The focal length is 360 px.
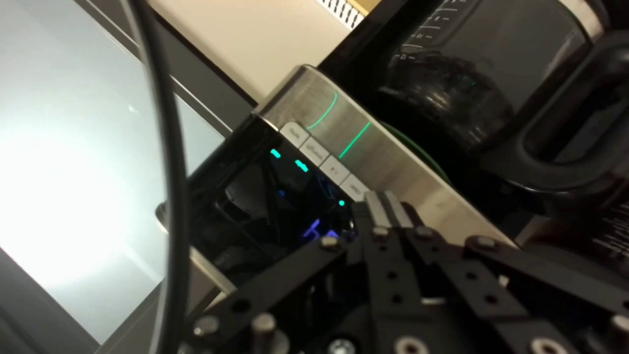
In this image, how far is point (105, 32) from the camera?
679 millimetres

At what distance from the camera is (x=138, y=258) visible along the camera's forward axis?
2.230ft

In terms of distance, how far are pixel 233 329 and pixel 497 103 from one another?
234 mm

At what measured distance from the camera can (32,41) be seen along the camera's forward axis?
0.696m

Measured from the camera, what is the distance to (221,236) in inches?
8.72

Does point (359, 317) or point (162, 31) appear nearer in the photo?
point (359, 317)

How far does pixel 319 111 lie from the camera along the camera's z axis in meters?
0.222

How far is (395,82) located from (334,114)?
3.36 inches

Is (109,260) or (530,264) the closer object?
(530,264)

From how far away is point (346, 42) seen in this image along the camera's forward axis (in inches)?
11.90

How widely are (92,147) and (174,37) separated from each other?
267mm

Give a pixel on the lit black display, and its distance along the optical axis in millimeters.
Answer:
[275,197], 218 millimeters

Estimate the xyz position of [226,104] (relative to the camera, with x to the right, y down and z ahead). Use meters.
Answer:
(-0.150, -0.123, 0.604)

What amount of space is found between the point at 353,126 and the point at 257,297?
14.3cm

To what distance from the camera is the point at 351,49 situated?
30.1cm

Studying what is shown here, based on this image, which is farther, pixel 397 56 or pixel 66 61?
pixel 66 61

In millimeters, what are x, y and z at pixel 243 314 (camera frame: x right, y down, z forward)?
(-18, 34, 89)

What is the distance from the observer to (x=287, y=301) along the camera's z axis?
0.097m
